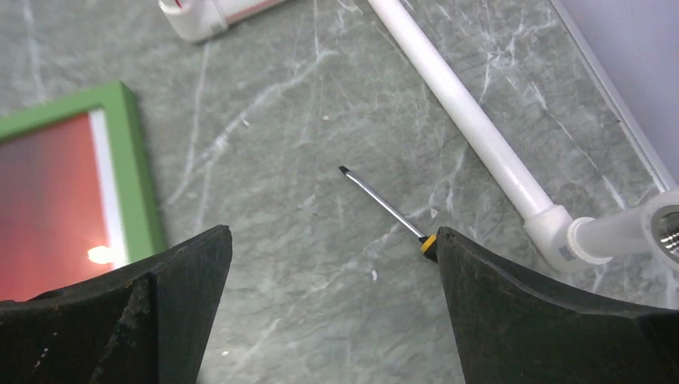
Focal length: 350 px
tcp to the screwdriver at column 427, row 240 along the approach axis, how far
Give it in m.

Approx. 0.06 m.

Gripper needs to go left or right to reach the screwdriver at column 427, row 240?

Should be right.

